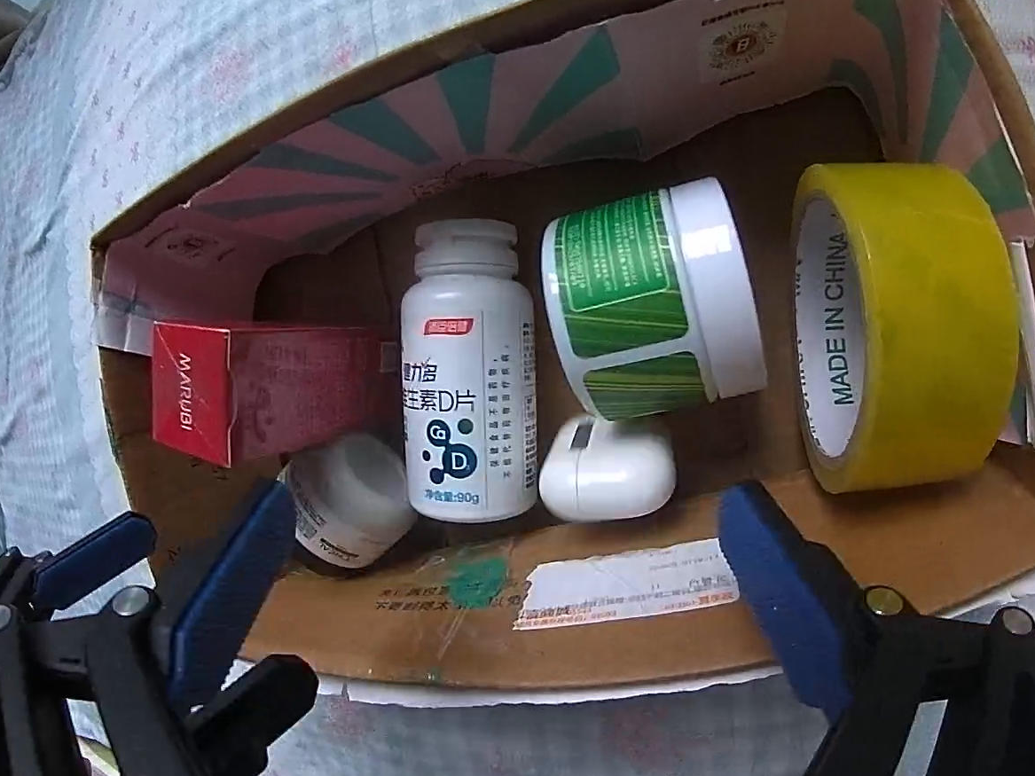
Prompt: After mirroring the image top-to-bottom, is the red carton near (246, 392) on the right or left side? Format: JSON
Response: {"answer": "left"}

Prompt: Which way should the camera pan to push the red carton near (246, 392) out of the frame as quickly as possible: left or right? Format: JSON
Response: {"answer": "right"}

Prompt: In a mirror-image copy of the picture, is the white pill bottle near (468, 319) farther left than the yellow tape roll near (907, 300)? Format: JSON
Response: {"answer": "no"}

Prompt: In this photo, which way should my eyes move to go from the yellow tape roll near (907, 300) to the white pill bottle near (468, 319), right or left? Format: JSON
Response: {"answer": "left"}

